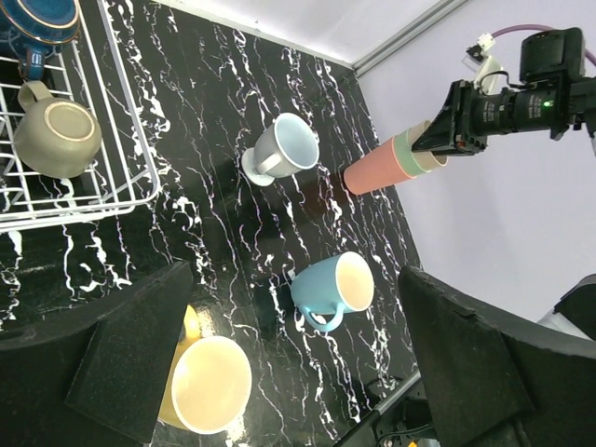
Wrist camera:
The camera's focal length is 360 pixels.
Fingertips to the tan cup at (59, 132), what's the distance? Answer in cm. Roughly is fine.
29 centimetres
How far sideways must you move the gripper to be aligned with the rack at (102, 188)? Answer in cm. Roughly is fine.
left by 22 centimetres
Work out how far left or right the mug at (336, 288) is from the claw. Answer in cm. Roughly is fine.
right by 5 centimetres
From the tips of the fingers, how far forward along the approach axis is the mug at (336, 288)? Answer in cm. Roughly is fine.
16 centimetres
